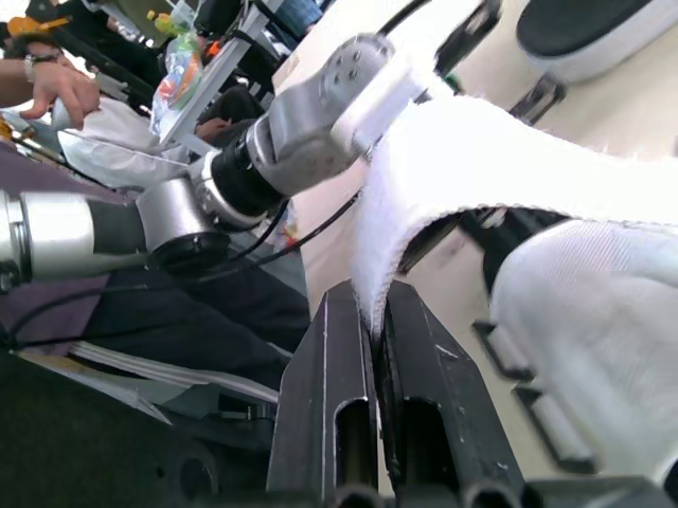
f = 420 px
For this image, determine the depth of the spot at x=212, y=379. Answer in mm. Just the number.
797
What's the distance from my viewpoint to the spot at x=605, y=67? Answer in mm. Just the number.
217
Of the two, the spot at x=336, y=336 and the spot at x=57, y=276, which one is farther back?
spot at x=57, y=276
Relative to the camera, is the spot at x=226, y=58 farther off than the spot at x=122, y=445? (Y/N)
Y
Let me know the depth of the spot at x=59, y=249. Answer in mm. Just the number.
282
